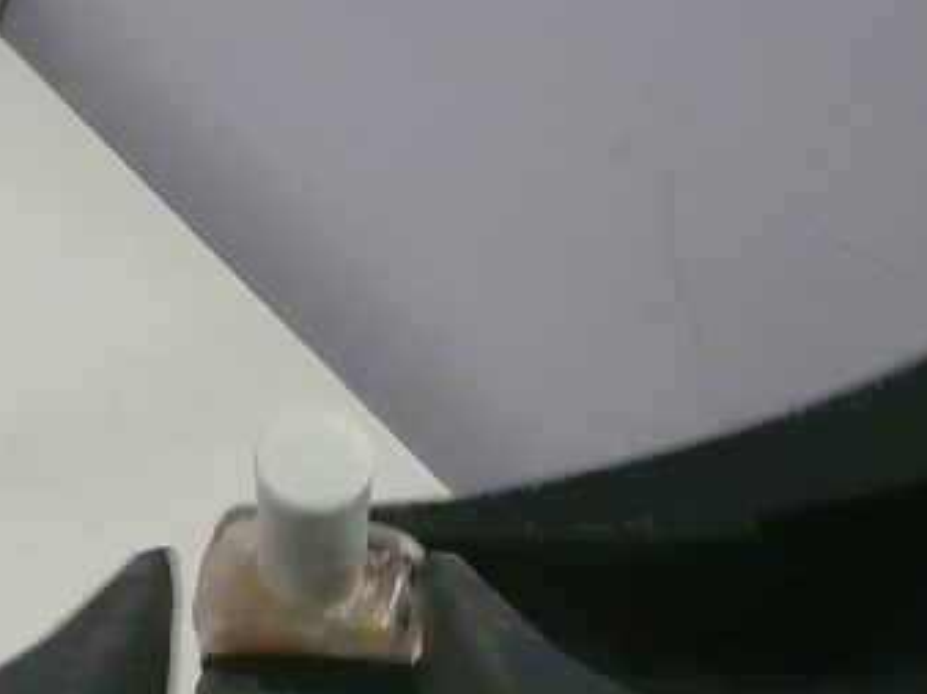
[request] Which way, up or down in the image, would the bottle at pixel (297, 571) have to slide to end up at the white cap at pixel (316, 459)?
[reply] up
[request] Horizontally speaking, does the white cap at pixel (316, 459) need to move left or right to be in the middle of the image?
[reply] right
